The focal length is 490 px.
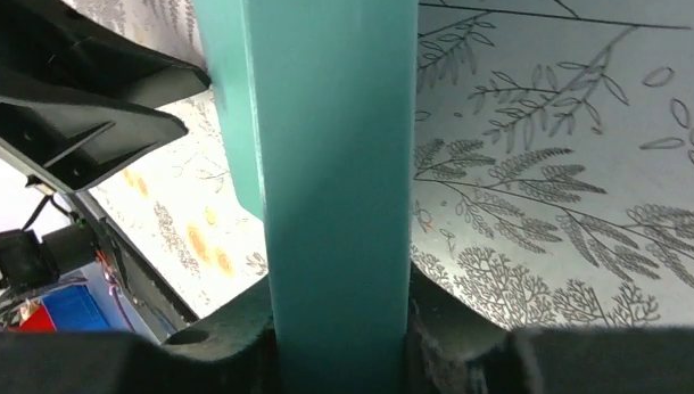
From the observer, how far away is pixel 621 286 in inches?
5.39

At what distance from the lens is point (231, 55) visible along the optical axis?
0.243 m

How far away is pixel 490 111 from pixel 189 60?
20.5 cm

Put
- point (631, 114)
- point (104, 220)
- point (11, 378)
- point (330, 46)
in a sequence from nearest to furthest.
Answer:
point (11, 378) < point (330, 46) < point (631, 114) < point (104, 220)

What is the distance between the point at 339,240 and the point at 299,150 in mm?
16

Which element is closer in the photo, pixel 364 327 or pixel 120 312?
pixel 364 327

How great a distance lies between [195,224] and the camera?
386mm

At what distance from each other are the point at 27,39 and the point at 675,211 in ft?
0.978

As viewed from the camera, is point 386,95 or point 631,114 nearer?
point 386,95

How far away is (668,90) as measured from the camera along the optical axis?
0.110m

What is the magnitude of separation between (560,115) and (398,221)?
78mm

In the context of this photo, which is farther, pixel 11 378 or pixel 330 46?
pixel 330 46

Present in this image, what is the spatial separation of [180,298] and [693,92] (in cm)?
51.1

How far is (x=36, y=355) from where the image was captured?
33 mm

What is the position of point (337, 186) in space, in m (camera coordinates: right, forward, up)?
(-0.001, 0.074, 0.002)

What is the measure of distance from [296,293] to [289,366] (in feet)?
0.037

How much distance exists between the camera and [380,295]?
0.082 metres

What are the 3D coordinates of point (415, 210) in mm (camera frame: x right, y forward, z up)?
(26, 189, -5)

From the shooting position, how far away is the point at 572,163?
0.441 ft

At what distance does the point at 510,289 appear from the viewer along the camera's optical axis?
0.169 metres

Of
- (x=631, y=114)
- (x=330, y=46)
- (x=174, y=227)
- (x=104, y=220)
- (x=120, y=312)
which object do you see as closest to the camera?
(x=330, y=46)

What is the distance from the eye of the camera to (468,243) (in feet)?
0.575

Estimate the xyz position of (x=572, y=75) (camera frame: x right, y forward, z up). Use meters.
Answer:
(0.058, 0.125, 0.031)
